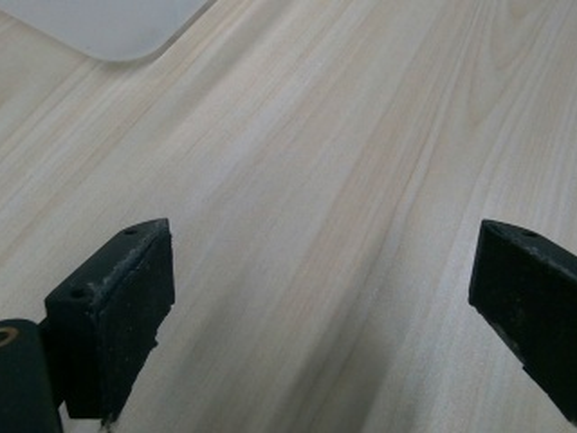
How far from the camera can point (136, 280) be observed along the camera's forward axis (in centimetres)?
7.6

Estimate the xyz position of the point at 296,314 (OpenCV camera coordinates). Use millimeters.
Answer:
(3, 32, 128)

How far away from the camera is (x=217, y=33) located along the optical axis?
17.8cm

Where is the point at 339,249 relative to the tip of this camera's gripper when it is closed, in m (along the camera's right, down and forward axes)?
(0.009, 0.004, 0.026)

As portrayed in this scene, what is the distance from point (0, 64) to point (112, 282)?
0.145 m

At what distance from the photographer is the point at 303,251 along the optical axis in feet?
0.452

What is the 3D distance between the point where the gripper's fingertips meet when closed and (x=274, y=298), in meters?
0.029

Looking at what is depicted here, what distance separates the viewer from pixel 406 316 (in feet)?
0.432

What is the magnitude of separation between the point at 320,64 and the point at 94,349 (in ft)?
0.498

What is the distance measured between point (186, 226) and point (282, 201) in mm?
36

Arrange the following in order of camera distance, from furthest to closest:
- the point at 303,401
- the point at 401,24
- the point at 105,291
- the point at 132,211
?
1. the point at 401,24
2. the point at 132,211
3. the point at 303,401
4. the point at 105,291

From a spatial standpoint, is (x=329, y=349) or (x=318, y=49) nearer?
(x=329, y=349)

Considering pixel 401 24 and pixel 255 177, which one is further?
pixel 401 24

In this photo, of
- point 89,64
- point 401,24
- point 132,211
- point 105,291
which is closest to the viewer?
point 105,291

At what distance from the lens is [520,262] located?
0.265ft

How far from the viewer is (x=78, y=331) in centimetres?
6.3

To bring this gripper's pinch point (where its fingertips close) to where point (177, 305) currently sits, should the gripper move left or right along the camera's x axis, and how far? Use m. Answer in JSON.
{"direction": "left", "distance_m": 0.045}

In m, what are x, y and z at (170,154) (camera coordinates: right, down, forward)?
(-0.045, -0.024, 0.149)

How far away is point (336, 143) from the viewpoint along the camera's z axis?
0.522ft

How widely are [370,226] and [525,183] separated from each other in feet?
0.233

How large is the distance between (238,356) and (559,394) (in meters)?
0.083

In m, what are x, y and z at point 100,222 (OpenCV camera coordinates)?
(-0.065, 0.002, 0.135)

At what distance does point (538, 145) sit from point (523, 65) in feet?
0.156

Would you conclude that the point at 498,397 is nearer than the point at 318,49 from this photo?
Yes

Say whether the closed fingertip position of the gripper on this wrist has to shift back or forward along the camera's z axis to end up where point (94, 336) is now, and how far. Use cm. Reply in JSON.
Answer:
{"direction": "back", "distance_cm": 5.0}

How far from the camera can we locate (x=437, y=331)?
131mm

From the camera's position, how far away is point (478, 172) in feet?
0.525
